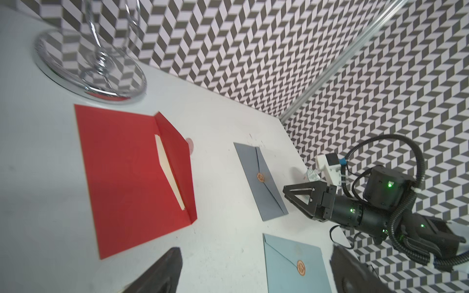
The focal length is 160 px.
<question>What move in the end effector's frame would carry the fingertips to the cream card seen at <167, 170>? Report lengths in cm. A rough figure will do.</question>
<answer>15 cm left / 7 cm down / 20 cm forward</answer>
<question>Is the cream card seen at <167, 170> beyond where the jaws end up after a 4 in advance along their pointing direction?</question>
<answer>yes</answer>
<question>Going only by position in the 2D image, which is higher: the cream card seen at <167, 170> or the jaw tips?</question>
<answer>the cream card seen at <167, 170></answer>
